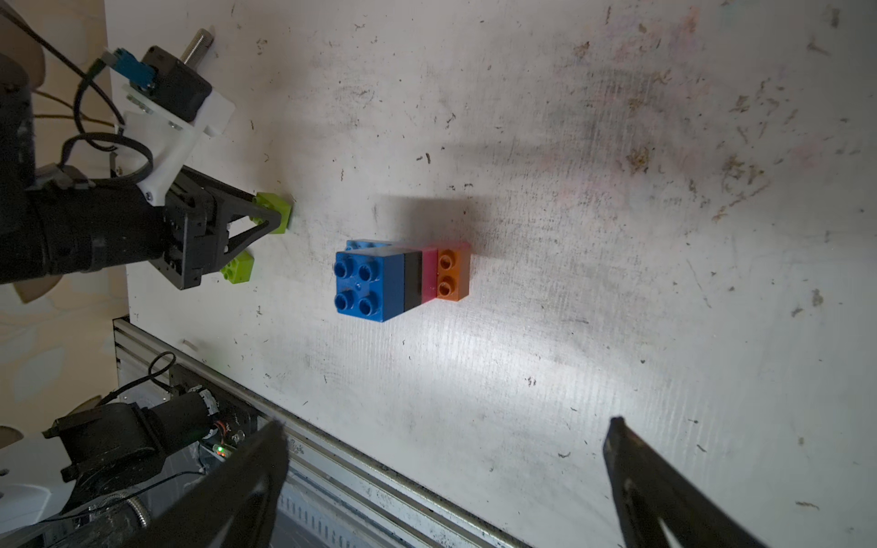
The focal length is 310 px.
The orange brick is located 11.9 centimetres from the end effector's fingertips.
